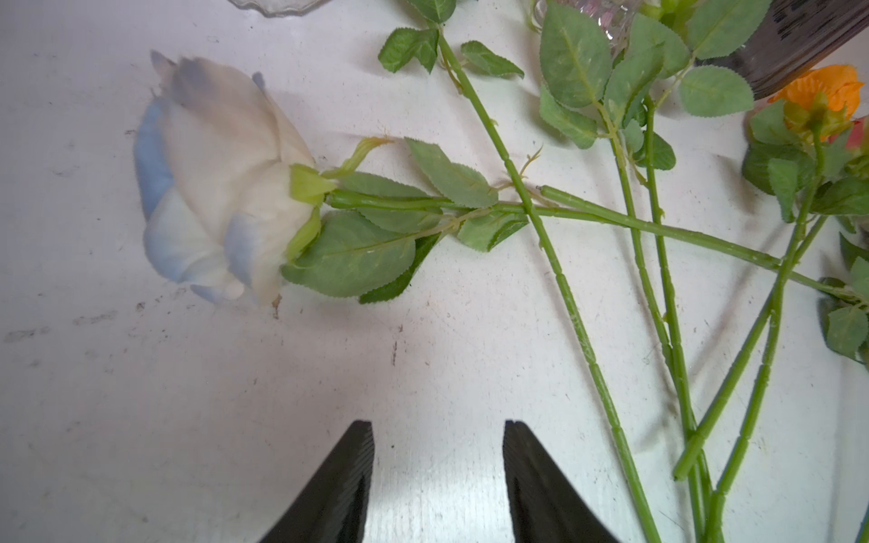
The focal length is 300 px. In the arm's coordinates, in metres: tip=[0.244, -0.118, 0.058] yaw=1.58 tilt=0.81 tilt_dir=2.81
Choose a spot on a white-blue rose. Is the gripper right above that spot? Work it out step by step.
White-blue rose: at (218, 142)
Going straight down, the gripper lands at: (401, 415)
Error right in the image ≈ -0.067 m
Error up in the image ≈ 0.077 m
Image right, in the arm's axes = (cos(yaw), sin(yaw)) = (cos(1.58), sin(1.58)) = (-0.009, 1.000)
Image up, in the arm's axes = (-sin(yaw), cos(yaw)) = (-1.000, -0.009)
Move = error right · image right + error up · image up = -0.067 · (-0.009, 1.000) + 0.077 · (-1.000, -0.009) = (-0.076, -0.068) m
Goal = tip + move = (0.244, -0.118) + (-0.076, -0.068) = (0.168, -0.186) m
Distance to move = √((-0.076)² + (-0.068)²) = 0.102 m
Lined up (within 0.02 m)? 0.102 ≥ 0.02, so no
